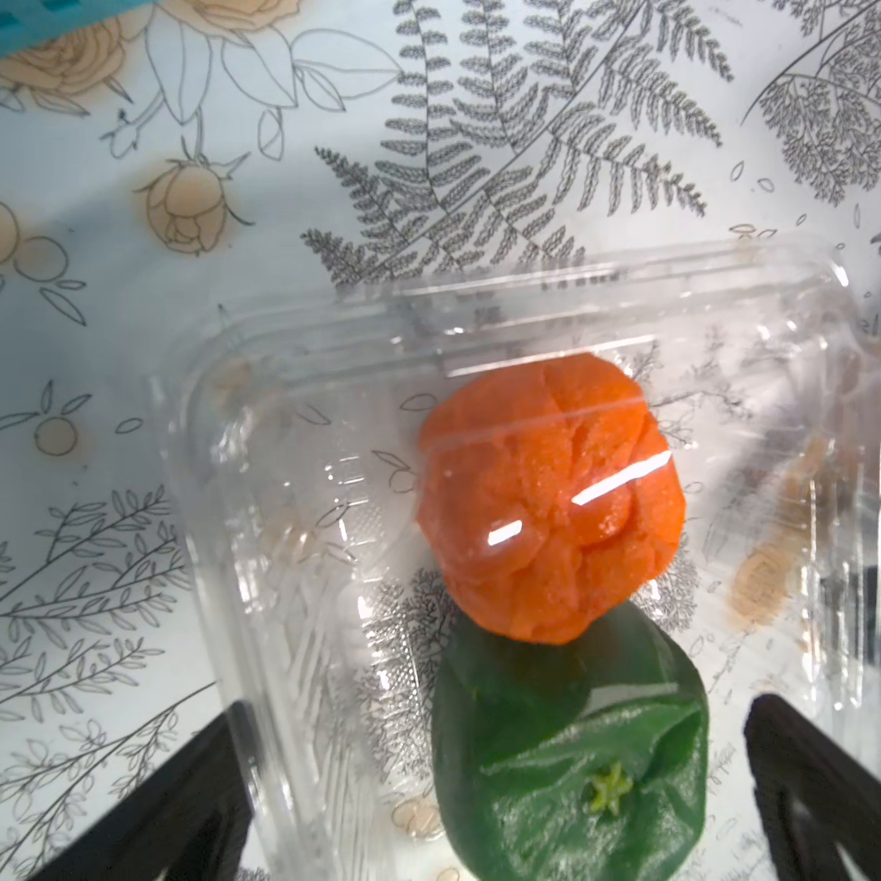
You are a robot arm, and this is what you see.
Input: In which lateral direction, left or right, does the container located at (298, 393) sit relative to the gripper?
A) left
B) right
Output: A) left
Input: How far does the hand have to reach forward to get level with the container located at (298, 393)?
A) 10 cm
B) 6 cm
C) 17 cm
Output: B) 6 cm
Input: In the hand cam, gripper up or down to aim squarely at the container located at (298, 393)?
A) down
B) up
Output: B) up
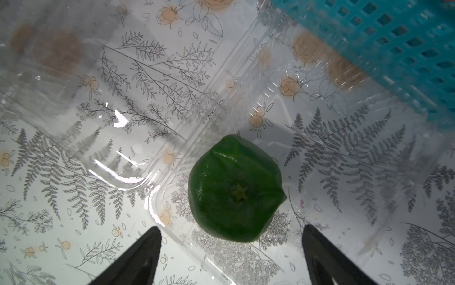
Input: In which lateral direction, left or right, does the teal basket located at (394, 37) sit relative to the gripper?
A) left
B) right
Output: B) right
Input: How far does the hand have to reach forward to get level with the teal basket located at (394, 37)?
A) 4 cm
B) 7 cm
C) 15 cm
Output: B) 7 cm
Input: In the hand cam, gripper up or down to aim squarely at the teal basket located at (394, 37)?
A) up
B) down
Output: A) up
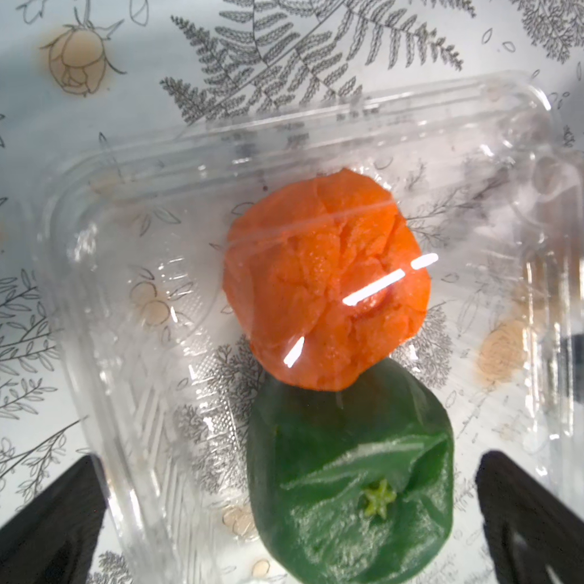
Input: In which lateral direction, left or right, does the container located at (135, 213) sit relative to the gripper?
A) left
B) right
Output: A) left
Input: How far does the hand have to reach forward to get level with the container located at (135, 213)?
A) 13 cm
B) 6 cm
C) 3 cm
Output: B) 6 cm
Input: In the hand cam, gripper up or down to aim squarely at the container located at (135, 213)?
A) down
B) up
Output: B) up
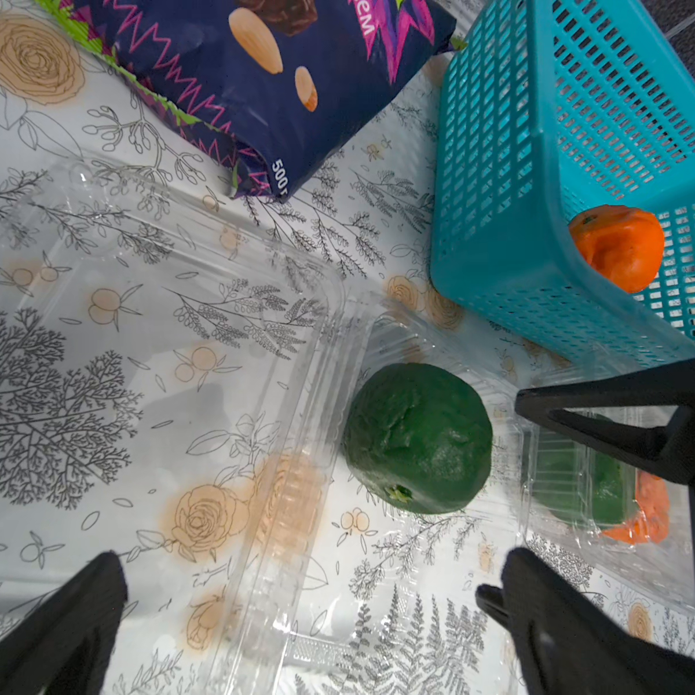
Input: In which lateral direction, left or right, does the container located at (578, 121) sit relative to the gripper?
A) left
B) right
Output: B) right
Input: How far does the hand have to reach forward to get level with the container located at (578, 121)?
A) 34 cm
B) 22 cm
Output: A) 34 cm
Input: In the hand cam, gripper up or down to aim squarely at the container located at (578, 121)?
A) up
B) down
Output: A) up
